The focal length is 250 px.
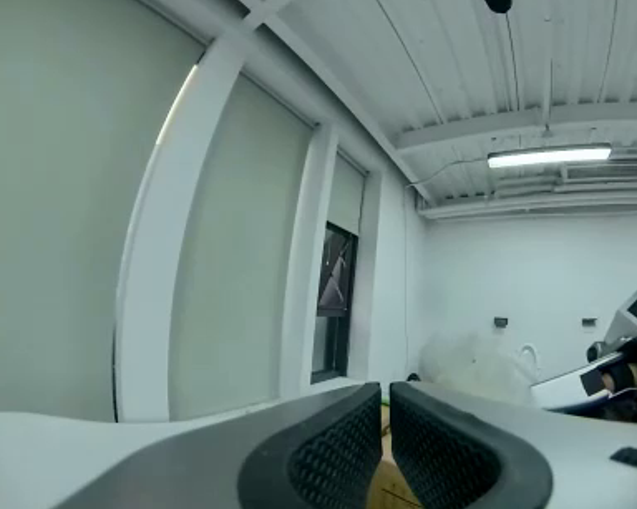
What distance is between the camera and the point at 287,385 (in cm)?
157.1

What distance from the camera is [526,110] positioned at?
1458 mm

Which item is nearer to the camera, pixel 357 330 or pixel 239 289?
pixel 239 289

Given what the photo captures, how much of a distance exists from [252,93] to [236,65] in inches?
10.97

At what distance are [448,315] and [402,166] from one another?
80.07 inches

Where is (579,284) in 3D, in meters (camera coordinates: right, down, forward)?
(3.059, 0.346, 1.956)

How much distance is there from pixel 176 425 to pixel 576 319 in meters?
3.758

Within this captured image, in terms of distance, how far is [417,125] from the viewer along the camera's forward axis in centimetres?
209.8

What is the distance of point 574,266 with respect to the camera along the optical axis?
80.14 inches

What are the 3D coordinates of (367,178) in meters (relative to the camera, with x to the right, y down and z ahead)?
(0.494, -0.811, 2.555)

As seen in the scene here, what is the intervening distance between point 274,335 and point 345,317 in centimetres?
90.0

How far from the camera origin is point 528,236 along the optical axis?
8.204 ft

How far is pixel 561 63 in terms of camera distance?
38.00 inches

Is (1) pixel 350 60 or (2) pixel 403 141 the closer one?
(1) pixel 350 60

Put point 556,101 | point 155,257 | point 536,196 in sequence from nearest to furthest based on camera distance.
1. point 155,257
2. point 556,101
3. point 536,196

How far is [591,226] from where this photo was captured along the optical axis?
195.1 cm

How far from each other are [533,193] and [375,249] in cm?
214.2

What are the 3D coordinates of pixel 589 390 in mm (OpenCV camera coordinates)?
(200, 107, 105)

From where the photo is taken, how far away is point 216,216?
138.8cm

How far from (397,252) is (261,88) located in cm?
198.8

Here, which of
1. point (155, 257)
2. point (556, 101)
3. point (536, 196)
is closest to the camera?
point (155, 257)

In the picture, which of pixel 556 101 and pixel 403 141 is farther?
pixel 403 141

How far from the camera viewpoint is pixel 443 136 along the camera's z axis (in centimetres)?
193.3
